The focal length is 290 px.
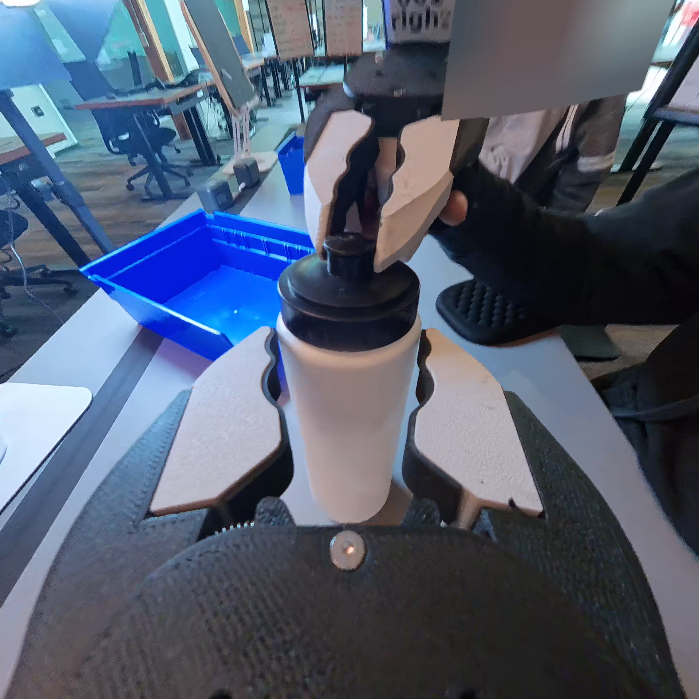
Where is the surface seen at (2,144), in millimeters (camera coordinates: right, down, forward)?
(-1699, -1003, 1434)

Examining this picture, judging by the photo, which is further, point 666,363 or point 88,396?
point 88,396

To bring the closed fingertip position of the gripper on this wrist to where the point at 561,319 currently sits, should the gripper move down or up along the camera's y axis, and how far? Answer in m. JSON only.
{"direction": "up", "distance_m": 0.030}

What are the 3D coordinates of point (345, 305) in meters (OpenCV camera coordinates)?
(-0.001, -0.016, 0.109)

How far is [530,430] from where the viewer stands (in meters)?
0.077

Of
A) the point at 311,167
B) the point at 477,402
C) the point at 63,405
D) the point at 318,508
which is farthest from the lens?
the point at 63,405

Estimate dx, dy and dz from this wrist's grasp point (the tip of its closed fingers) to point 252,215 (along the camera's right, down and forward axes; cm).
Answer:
(-24.0, -32.4, 58.5)

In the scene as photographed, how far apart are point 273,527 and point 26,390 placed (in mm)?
535

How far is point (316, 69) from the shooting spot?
2867 mm

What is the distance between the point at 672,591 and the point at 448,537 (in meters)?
0.312

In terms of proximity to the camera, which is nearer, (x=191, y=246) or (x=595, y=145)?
(x=191, y=246)

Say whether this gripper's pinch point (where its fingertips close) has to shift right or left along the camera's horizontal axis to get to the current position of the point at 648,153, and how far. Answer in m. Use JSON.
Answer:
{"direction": "right", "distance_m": 0.682}

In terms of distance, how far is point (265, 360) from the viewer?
101mm

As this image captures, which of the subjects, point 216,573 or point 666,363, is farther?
point 666,363

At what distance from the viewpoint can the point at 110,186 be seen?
10.794 feet

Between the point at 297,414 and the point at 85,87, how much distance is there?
156.49 inches

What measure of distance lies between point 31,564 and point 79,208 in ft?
1.898

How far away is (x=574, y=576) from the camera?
0.165 feet

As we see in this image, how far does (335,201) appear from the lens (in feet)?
0.429

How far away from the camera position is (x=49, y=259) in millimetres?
2199

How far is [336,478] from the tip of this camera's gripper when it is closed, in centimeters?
9.3

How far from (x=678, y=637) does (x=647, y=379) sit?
20.7cm

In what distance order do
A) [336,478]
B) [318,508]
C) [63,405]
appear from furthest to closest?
[63,405], [318,508], [336,478]

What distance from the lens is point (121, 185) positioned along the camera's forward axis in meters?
3.291

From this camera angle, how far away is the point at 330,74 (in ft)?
8.052

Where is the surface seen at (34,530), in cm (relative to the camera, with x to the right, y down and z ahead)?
(-29.5, 16.9, 27.5)

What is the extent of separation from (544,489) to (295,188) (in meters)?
0.879
